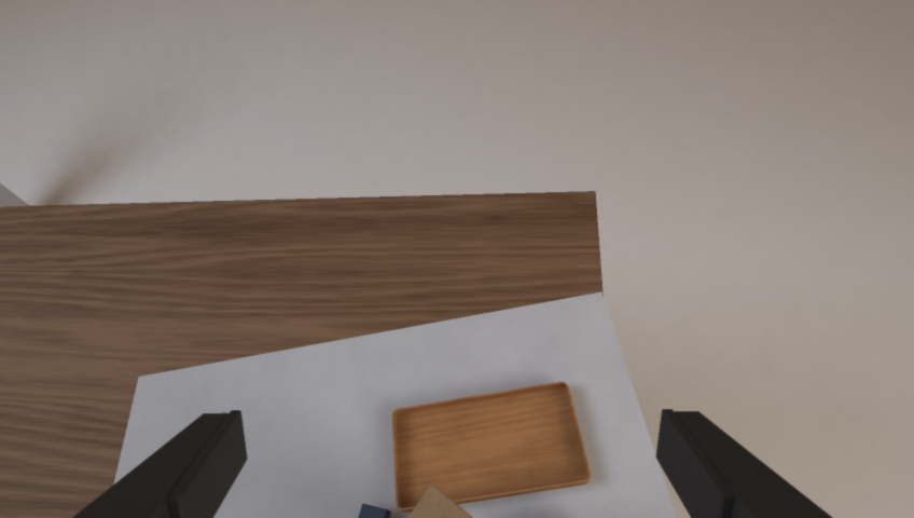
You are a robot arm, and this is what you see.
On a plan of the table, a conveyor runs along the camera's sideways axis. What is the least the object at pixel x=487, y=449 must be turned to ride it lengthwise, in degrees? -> About 7°
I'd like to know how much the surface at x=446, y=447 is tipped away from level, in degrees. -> About 0°
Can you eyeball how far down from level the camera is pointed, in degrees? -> About 56°
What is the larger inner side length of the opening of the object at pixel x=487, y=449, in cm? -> About 15.5 cm
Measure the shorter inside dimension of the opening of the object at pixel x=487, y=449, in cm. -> About 8.0 cm
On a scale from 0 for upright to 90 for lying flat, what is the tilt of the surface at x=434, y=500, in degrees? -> About 90°
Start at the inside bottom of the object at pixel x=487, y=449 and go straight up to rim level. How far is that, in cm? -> About 1.0 cm
